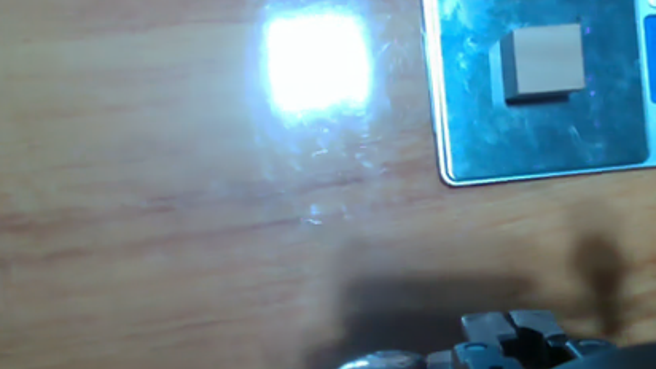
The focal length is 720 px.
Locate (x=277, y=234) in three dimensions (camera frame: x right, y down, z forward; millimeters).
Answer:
(-25, 25, 365)

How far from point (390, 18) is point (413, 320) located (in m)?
0.153

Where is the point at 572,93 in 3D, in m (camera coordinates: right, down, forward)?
(0.119, -0.045, 0.343)

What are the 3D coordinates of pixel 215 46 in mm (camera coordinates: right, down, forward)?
(-56, -69, 364)

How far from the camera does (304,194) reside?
364mm

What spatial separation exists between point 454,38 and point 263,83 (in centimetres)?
9.7

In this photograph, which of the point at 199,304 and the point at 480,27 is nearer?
the point at 480,27

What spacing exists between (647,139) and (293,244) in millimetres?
183

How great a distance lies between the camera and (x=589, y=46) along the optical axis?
342mm

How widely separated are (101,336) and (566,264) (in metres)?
0.235

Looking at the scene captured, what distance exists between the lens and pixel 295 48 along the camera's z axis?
1.189 feet

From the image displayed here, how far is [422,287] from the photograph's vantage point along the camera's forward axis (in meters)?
0.363

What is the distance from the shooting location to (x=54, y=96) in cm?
36.6

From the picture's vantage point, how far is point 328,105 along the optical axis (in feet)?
1.190

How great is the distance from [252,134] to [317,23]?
0.065 m

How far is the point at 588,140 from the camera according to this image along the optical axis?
0.344 metres

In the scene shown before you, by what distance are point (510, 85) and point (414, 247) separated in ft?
0.309

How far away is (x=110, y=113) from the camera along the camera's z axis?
36.6cm

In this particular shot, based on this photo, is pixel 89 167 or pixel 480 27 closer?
pixel 480 27

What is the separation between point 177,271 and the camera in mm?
366
